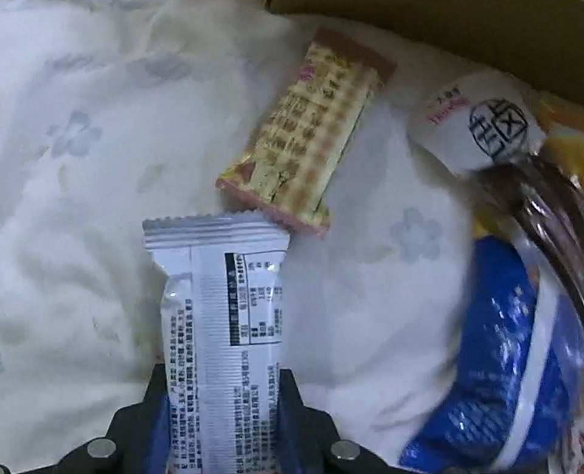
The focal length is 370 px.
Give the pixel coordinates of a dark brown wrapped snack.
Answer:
(566, 254)

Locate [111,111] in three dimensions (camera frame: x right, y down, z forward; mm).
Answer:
(-65, -49, 123)

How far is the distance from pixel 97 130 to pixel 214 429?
0.110 metres

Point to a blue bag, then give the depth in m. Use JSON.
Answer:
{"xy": [516, 374], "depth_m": 0.108}

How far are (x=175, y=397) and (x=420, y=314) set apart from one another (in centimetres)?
8.9

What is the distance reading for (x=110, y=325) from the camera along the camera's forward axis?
109 mm

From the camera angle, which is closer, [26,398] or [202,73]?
[26,398]

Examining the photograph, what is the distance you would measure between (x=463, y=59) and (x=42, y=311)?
221mm

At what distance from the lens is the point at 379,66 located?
15.0cm

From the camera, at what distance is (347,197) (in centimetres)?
13.4

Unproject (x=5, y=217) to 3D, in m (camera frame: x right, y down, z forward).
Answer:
(-0.103, -0.011, 0.108)

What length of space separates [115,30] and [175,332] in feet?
0.428

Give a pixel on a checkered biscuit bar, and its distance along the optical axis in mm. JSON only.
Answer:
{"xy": [310, 133], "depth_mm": 125}

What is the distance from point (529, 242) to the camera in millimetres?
122

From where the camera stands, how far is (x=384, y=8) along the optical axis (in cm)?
13.7

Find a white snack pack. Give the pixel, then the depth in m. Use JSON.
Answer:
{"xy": [225, 320], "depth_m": 0.101}

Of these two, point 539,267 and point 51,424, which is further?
point 539,267

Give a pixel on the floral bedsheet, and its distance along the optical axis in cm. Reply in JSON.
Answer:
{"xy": [24, 212], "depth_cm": 11.0}

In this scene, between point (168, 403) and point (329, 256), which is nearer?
point (168, 403)

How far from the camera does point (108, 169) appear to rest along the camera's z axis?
119 millimetres

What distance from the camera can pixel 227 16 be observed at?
0.464 ft

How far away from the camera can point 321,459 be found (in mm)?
73
